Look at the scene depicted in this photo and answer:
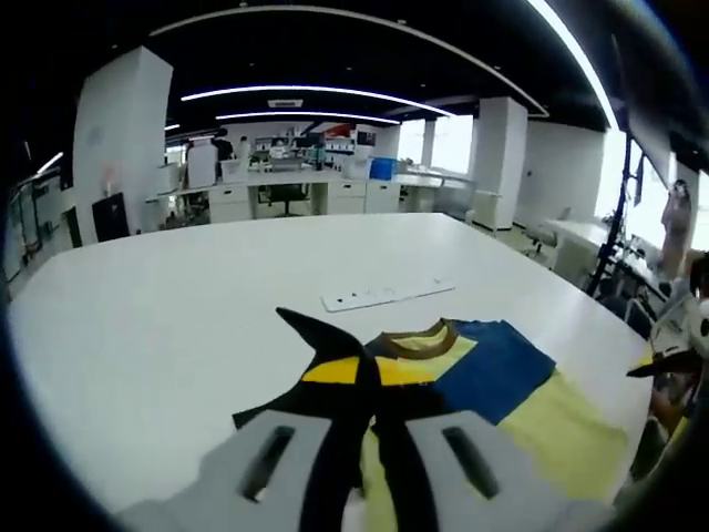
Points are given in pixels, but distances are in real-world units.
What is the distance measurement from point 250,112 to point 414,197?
4625 mm

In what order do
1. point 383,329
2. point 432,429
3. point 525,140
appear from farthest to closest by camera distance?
point 525,140 → point 383,329 → point 432,429

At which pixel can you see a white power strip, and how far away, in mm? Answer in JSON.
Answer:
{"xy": [388, 295], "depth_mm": 462}

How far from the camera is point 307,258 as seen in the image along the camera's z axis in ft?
1.93

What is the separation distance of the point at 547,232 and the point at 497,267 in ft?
8.51

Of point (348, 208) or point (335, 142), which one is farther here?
point (335, 142)

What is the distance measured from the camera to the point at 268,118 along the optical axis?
16.090ft

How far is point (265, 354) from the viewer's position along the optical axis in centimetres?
29.7

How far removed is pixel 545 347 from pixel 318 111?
251.52 inches

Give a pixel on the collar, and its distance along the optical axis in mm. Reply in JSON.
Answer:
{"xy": [427, 338], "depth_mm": 347}

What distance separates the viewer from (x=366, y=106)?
208.23 inches

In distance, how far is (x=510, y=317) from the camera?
406mm

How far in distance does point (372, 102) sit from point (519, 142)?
3768 mm

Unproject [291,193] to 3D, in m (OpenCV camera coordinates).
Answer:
(-0.988, -0.939, 2.978)

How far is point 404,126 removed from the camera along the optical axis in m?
5.51

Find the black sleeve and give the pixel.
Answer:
(305,325)

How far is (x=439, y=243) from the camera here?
762 millimetres

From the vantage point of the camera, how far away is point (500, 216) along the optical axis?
367.3 centimetres

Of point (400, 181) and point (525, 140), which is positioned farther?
point (525, 140)

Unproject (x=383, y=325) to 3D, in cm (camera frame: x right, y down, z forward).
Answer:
(3.2, 10.5, 38.3)
